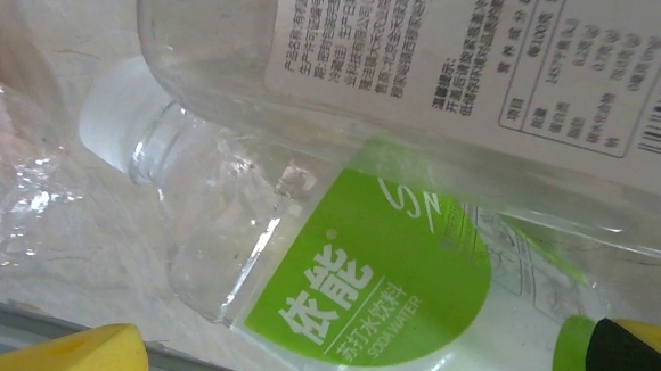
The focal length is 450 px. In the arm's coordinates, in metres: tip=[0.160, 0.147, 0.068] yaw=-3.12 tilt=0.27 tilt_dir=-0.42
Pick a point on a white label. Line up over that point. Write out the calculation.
White label: pixel (555, 35)
Where the gripper would land: (370, 334)
Offset right in the picture ≈ 0.030 m
Offset up in the picture ≈ 0.061 m
Picture right, in the arm's axes = (cos(yaw), sin(yaw)) = (cos(-3.12), sin(-3.12)) = (-1.000, -0.022)
Picture up, in the arm's axes = (-sin(yaw), cos(yaw)) = (0.022, -1.000)
Move = offset right * picture right + offset up * picture up = 0.030 * (-1.000, -0.022) + 0.061 * (0.022, -1.000) = (-0.029, -0.062) m
New position = tip + move = (0.160, 0.147) + (-0.029, -0.062) = (0.131, 0.085) m
Distance to move = sqrt((-0.029)^2 + (-0.062)^2) = 0.068 m
Lined up to begin with (within 0.02 m)? 0.068 >= 0.02, so no
